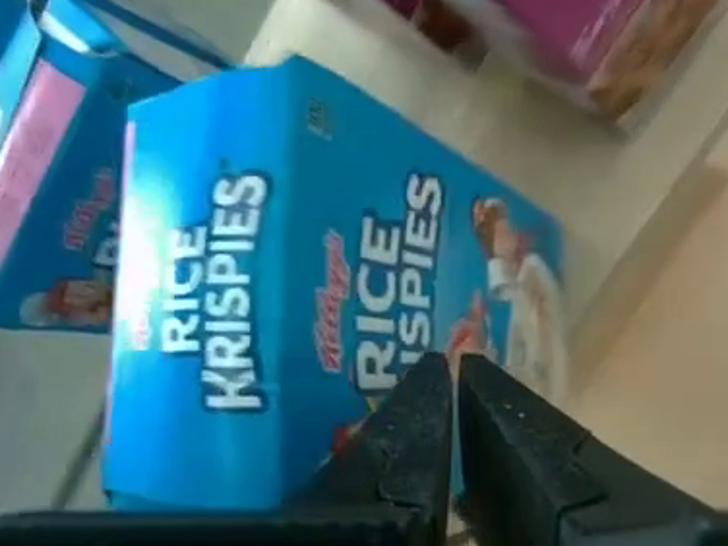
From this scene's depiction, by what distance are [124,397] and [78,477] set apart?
7.348 feet

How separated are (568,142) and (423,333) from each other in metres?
0.11

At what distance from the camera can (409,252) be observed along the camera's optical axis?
0.12 meters

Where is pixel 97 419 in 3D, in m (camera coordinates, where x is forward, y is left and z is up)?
(2.038, 0.844, -0.466)

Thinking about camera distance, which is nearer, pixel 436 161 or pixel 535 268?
pixel 436 161

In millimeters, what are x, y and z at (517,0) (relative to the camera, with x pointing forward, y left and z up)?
(119, -30, 53)

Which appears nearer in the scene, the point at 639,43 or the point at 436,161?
the point at 436,161

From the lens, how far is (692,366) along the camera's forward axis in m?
0.30

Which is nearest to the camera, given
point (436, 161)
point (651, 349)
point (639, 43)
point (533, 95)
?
point (436, 161)

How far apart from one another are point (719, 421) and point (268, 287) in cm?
27.4

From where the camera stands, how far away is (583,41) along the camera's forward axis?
0.454 ft

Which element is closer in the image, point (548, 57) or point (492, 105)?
point (548, 57)

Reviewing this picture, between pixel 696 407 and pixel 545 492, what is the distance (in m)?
0.28

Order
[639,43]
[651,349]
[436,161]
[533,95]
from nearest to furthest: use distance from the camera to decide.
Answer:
[436,161], [639,43], [533,95], [651,349]

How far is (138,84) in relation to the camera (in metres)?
0.14

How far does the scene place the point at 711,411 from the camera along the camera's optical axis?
0.949 ft

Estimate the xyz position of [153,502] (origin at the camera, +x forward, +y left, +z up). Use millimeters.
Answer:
(94, 31, -34)

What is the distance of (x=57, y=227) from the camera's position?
0.490 feet

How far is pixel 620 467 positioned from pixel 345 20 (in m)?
0.23

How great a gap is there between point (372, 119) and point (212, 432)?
0.198ft

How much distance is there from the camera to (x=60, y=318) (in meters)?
0.17

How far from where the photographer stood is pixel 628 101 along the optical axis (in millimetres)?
168

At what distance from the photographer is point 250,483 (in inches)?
3.58
